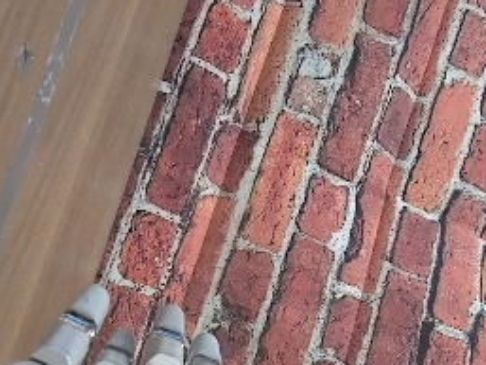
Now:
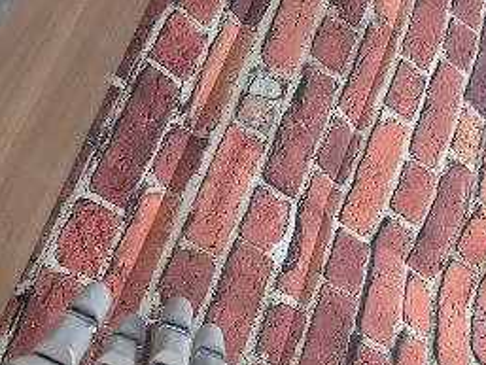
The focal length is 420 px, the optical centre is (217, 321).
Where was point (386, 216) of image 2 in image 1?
[456, 188]
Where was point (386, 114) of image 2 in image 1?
[451, 74]
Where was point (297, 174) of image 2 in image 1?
[355, 156]
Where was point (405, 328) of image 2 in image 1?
[483, 309]
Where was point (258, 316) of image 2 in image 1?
[321, 311]
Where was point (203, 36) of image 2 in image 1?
[246, 23]
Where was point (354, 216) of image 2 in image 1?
[420, 193]
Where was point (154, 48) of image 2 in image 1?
[197, 44]
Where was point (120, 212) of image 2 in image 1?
[176, 220]
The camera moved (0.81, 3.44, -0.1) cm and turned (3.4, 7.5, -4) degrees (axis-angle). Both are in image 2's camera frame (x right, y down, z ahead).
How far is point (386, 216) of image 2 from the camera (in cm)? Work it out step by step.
Match in image 1: (456, 188)
Lens distortion: small, but non-square pixels can throw off triangulation
Estimated depth: about 65.6 cm
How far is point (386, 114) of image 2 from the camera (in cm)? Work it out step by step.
Match in image 1: (451, 74)
Lens distortion: small, but non-square pixels can throw off triangulation
Estimated depth: about 67.0 cm
